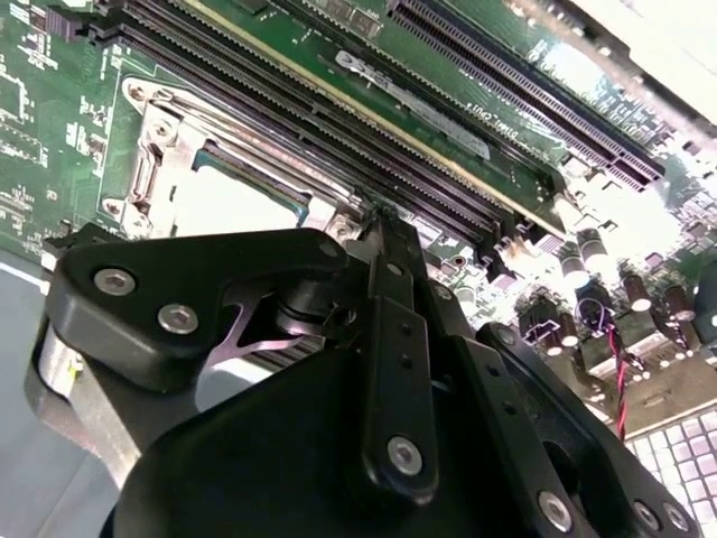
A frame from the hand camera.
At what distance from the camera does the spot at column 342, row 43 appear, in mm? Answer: 119 mm
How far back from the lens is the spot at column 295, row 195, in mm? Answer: 158 mm
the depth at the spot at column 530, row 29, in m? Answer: 0.115 m
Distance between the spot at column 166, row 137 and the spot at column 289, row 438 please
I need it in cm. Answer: 11.9 cm
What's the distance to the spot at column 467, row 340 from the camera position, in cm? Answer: 10.1 cm
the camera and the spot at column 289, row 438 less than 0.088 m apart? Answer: Yes
